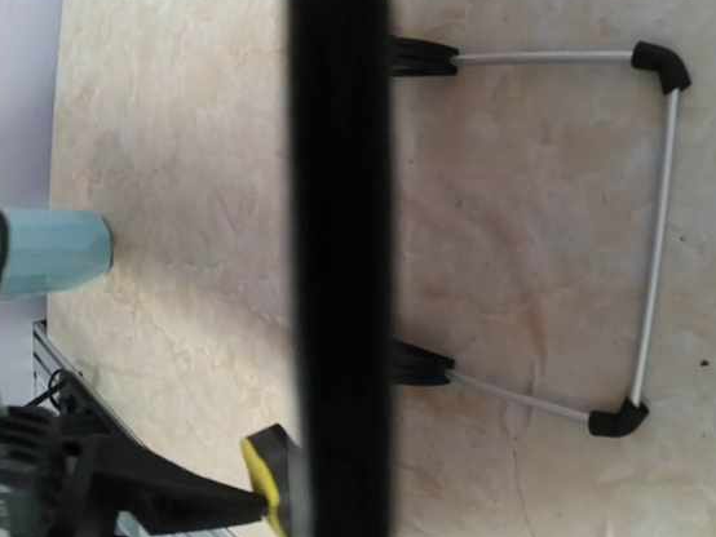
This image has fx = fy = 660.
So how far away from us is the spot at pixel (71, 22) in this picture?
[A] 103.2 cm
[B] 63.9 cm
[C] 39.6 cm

[B]

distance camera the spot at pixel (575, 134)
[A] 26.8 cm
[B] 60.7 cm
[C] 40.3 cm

[A]

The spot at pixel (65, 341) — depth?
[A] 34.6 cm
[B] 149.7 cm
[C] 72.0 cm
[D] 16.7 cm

[C]

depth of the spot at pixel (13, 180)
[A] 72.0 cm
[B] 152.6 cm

[A]

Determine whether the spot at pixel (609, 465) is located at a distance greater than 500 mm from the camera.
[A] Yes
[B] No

[B]

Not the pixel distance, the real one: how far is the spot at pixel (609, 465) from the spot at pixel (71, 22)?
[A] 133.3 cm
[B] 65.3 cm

[B]

